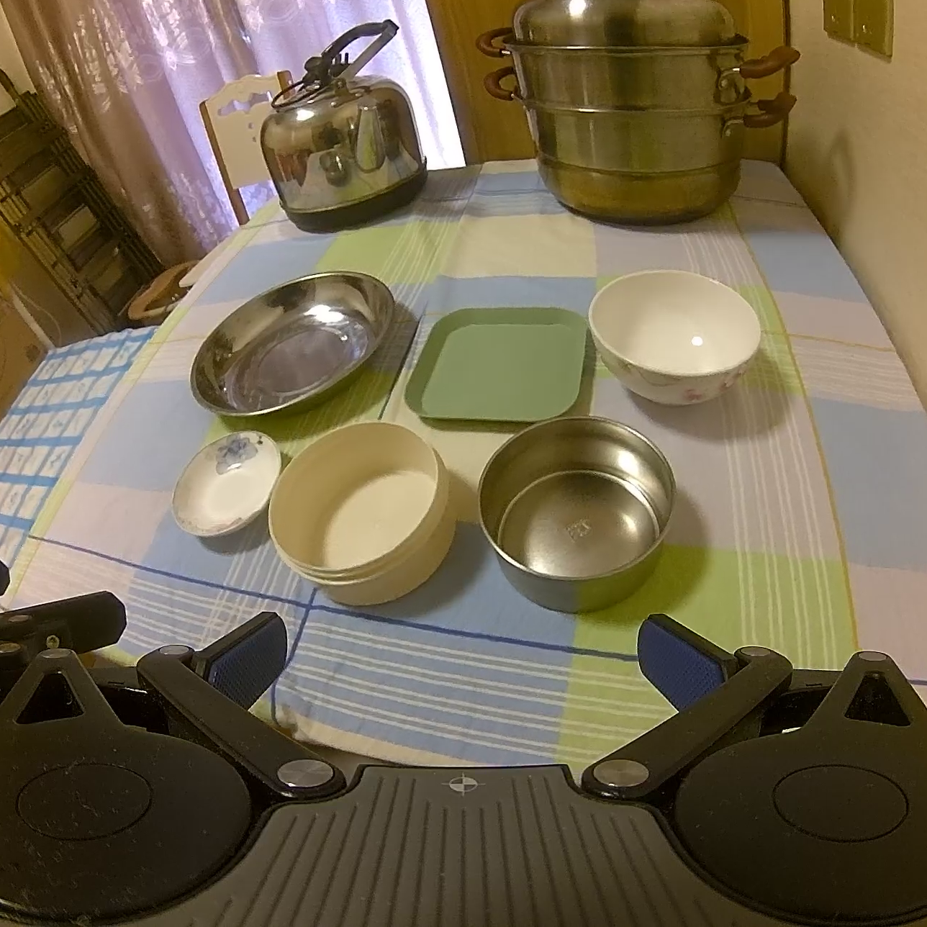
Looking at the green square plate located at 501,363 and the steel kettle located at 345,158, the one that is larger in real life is the steel kettle.
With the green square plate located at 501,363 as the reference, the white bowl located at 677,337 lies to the right in the picture.
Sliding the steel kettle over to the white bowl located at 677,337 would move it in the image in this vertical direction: down.
